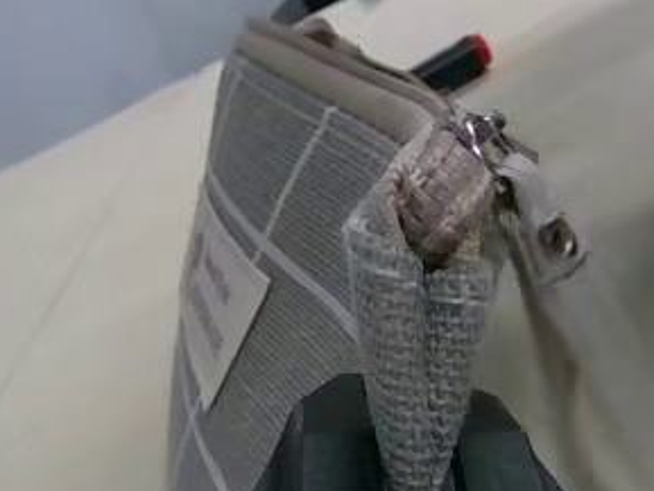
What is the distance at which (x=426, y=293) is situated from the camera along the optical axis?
0.072 metres

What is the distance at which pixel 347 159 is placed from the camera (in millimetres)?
141

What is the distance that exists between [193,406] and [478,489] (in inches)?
5.09

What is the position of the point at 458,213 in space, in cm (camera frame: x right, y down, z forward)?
(1.1, -0.2, 7.5)

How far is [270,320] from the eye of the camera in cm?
16.0

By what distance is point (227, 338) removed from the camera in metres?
0.175

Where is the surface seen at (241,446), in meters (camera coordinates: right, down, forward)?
(-0.016, 0.037, 0.164)

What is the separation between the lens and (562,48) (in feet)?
1.466

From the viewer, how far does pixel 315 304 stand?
145 mm

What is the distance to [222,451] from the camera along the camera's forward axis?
0.562 feet

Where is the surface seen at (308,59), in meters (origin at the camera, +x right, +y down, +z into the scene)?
(-0.003, -0.032, 0.162)

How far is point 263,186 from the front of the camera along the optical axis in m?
0.169

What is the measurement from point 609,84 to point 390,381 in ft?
1.125

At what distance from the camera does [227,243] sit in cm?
18.2

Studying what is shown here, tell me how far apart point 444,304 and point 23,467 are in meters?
0.314
